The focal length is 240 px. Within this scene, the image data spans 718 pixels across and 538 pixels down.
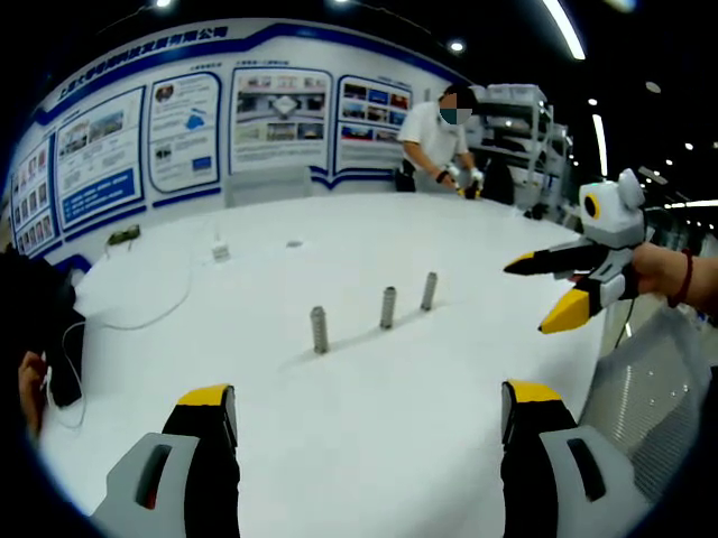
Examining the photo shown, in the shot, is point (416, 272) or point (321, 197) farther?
point (321, 197)

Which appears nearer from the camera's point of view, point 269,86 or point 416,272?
point 416,272

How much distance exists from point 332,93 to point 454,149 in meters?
1.33

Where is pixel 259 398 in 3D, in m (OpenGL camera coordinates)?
(-0.101, -0.120, -0.192)

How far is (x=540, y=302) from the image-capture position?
14.35 inches

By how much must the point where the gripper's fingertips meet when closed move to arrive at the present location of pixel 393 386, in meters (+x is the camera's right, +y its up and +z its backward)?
(0.026, -0.054, -0.105)

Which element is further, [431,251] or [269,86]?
[269,86]

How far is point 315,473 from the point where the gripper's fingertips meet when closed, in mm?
106

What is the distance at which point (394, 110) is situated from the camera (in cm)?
222.2

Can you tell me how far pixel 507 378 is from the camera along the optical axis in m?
0.22

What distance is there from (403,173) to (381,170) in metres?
1.09

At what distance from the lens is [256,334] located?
0.27m

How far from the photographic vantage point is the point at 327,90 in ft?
5.81

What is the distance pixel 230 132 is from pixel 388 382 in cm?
220.3

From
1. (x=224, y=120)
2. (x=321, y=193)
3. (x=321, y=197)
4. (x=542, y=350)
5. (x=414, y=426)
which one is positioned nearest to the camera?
(x=414, y=426)

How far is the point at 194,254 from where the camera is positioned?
47.1 cm

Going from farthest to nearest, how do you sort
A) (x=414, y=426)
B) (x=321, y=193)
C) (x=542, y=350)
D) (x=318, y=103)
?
(x=321, y=193) → (x=318, y=103) → (x=542, y=350) → (x=414, y=426)

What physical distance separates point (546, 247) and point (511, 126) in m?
3.44

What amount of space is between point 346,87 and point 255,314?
2.47 metres

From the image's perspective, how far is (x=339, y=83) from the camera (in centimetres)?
178.5

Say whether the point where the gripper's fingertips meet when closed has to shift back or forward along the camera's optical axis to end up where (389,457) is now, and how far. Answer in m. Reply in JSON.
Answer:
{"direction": "forward", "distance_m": 0.035}

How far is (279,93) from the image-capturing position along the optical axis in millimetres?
1574

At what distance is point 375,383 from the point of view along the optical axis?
0.22m

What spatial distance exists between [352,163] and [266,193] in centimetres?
155.9

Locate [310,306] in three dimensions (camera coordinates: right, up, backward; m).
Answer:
(-0.077, -0.045, -0.332)

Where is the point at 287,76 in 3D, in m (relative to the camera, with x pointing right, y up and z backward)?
(-0.695, 1.800, -1.516)

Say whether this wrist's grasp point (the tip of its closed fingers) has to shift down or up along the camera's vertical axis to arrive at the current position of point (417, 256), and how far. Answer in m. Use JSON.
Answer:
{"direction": "up", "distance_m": 0.100}
